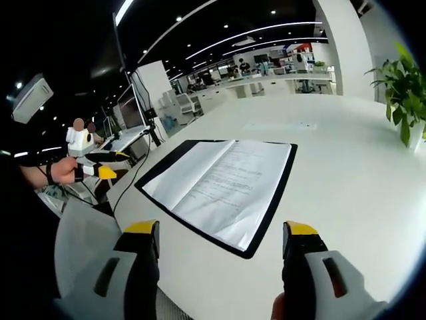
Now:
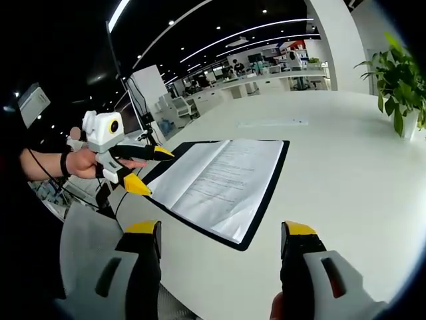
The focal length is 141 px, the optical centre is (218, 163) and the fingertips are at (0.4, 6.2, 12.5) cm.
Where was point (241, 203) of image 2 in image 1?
[247, 209]
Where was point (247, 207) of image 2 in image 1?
[253, 213]
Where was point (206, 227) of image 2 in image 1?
[209, 232]
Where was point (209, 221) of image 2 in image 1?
[213, 226]
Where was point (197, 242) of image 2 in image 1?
[199, 246]
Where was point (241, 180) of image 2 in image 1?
[247, 183]
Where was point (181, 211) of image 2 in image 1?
[183, 214]
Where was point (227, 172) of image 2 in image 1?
[233, 174]
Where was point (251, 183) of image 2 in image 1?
[258, 188]
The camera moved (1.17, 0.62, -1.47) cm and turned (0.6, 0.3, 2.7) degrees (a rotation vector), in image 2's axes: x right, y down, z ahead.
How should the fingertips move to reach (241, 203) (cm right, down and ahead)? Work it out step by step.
Same point in image 1: (247, 209)
Lens distortion: small
Corrected for the turn = (247, 209) rotated by (-0.6, -0.3, -2.7) degrees = (249, 209)
Shift in x = 249 - 241 = 8 px, too small to triangulate
Depth ≈ 24.9 cm
Right of the camera ≈ 4.3 cm
Down from the camera ≈ 7.4 cm
Offset = (right, down, depth) - fingertips = (4.3, 7.4, 24.9) - (0.4, 6.2, 12.5) = (3.9, 1.2, 12.4) cm
Would the fingertips close on that exact spot? no
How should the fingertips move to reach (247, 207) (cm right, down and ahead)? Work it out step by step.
Same point in image 1: (253, 213)
Lens distortion: small
Corrected for the turn = (253, 213) rotated by (-0.6, -0.3, -2.7) degrees = (255, 213)
Shift in x = 255 - 247 = 8 px, too small to triangulate
Depth ≈ 23.8 cm
Right of the camera ≈ 5.1 cm
Down from the camera ≈ 7.8 cm
Offset = (right, down, depth) - fingertips = (5.1, 7.8, 23.8) - (0.4, 6.2, 12.5) = (4.7, 1.6, 11.3) cm
Would the fingertips close on that exact spot? no
